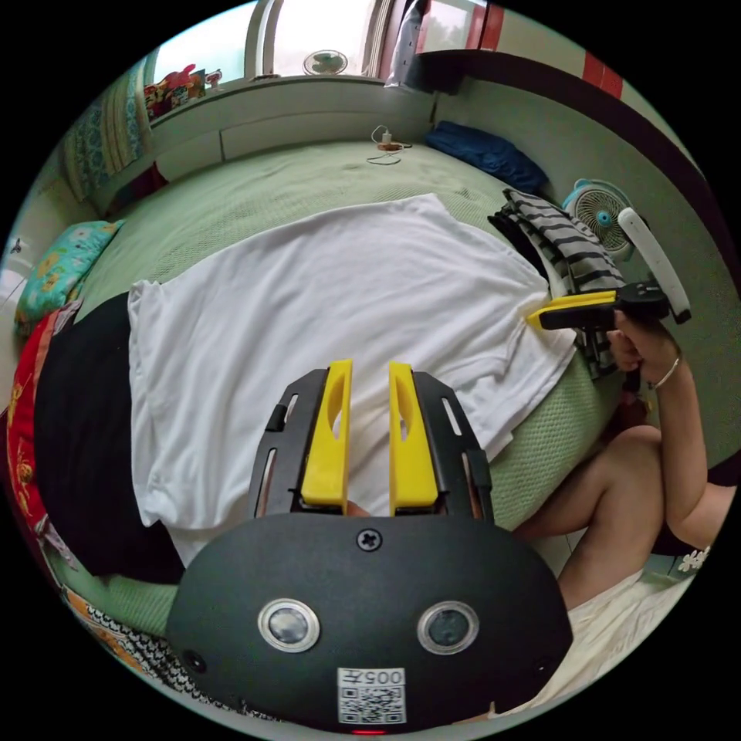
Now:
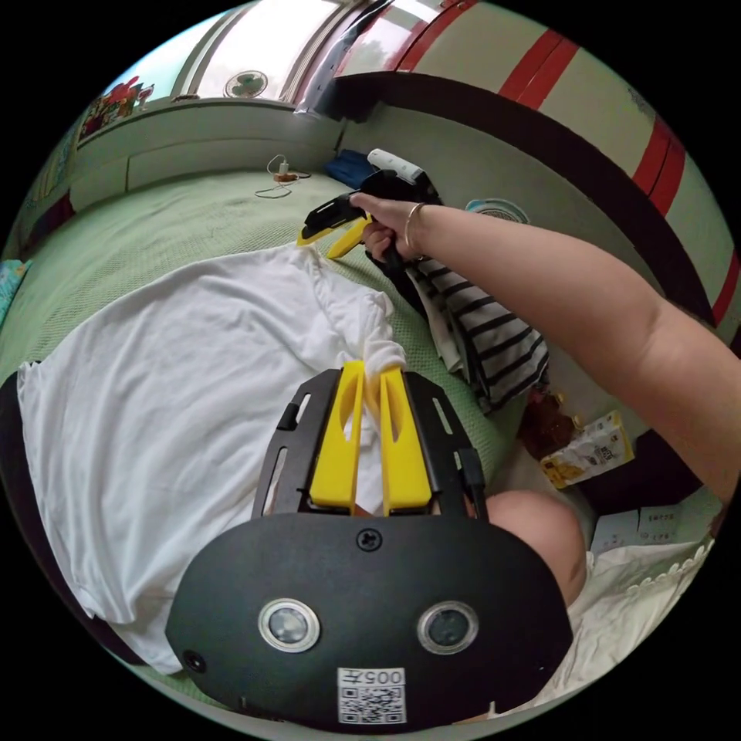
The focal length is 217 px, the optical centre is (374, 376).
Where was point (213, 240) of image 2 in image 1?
[344, 194]
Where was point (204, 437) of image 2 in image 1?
[362, 343]
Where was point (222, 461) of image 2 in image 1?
[378, 365]
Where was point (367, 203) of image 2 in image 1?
moved
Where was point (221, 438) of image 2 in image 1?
[379, 346]
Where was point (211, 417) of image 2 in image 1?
[369, 329]
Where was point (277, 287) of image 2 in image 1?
[417, 236]
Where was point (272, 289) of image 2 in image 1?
[412, 237]
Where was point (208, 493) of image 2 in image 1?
[360, 391]
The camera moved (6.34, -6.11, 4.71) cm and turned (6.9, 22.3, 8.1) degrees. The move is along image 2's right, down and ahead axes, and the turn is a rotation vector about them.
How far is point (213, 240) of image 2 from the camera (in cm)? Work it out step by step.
In image 1: (344, 194)
Lens distortion: too large to triangulate
Depth ≈ 33.4 cm
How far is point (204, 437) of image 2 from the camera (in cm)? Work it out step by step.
In image 1: (362, 343)
Lens distortion: too large to triangulate
Depth ≈ 17.5 cm
